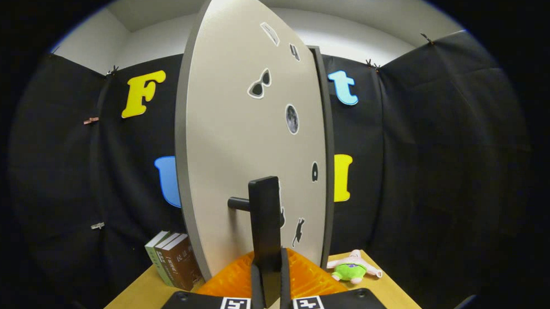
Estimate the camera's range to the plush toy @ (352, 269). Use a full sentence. In this image, the depth of the plush toy @ (352, 269) is roughly 0.304 m.
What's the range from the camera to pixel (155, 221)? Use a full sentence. The distance between the lens and pixel (155, 221) is 0.689 m.
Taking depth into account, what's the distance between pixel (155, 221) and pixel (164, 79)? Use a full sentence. The actual distance between pixel (155, 221) and pixel (164, 79) is close to 0.818 m.
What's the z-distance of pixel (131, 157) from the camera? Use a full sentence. The distance from the camera to pixel (131, 157) is 0.691 m.
